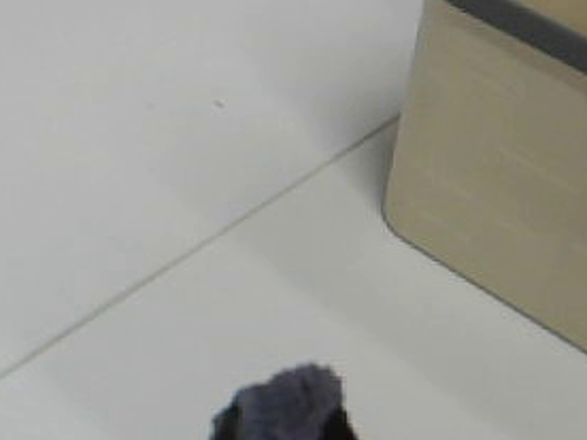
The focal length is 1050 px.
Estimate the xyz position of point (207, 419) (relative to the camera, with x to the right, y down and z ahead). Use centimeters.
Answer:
(-4.9, 11.3, 59.2)

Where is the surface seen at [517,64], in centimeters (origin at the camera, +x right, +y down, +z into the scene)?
(12.2, -8.4, 57.1)

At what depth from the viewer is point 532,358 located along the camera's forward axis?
0.66 meters

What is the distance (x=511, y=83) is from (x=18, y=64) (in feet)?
1.29

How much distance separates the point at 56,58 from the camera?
80.6 centimetres

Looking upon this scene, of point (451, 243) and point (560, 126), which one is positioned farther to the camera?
point (451, 243)

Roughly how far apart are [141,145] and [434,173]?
219 millimetres

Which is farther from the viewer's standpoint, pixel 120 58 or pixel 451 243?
pixel 120 58

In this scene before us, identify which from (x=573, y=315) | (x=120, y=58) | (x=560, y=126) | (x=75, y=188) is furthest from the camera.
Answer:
(x=120, y=58)

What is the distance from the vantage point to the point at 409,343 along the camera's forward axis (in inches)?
25.73

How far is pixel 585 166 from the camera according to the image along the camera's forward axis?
1.909 feet

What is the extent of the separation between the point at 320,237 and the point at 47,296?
18.5 cm

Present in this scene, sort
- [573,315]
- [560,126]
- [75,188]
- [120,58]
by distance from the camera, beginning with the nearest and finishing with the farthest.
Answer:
[560,126], [573,315], [75,188], [120,58]

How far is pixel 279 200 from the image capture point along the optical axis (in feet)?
2.39

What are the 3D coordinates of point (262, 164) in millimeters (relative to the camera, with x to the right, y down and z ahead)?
(-22, -40, 753)

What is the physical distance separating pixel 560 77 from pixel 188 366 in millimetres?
266

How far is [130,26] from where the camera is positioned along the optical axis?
0.85 metres

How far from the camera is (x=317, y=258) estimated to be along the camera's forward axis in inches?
27.31

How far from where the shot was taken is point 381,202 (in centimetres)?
74.1

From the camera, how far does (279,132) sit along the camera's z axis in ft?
2.56

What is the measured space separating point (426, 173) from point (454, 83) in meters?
0.07

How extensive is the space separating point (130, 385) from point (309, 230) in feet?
0.57
